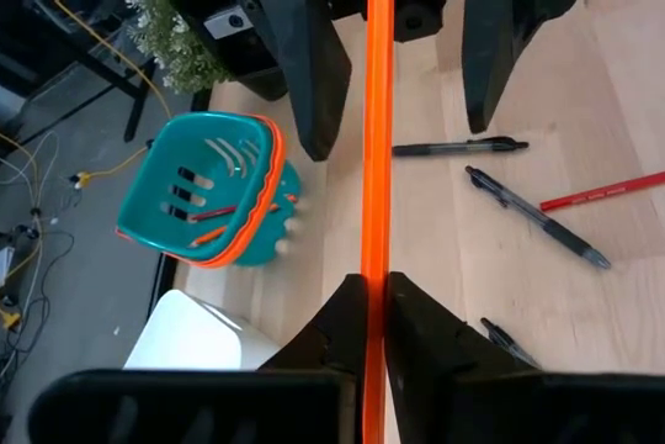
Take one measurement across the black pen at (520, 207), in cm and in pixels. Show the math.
Physical span ≈ 13.8 cm
Edge pixels: (465, 170), (609, 267)
Span in the image = sqrt((609 - 465)^2 + (267 - 170)^2) = 174 px
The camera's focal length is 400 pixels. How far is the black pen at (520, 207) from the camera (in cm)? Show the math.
Distance from the camera = focal length * physical span / span in the image = 400 * 13.8 / 174 = 31.7 cm
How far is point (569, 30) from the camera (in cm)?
36.8
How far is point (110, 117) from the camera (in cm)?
327.9
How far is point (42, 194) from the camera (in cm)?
343.5
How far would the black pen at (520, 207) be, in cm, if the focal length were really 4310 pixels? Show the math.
Distance from the camera = focal length * physical span / span in the image = 4310 * 13.8 / 174 = 341.8 cm
